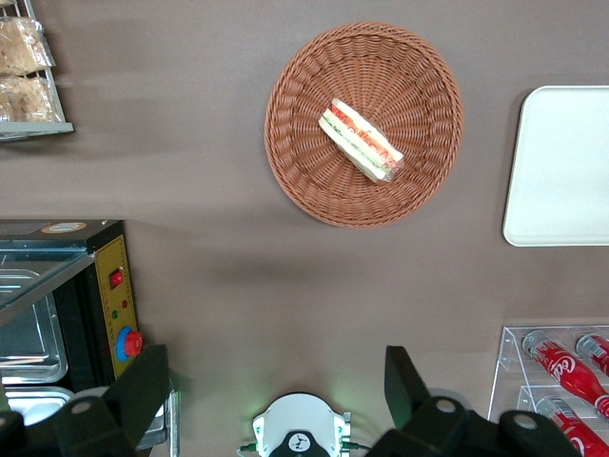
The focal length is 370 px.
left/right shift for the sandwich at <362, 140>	9cm right
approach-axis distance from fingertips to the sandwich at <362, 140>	38cm
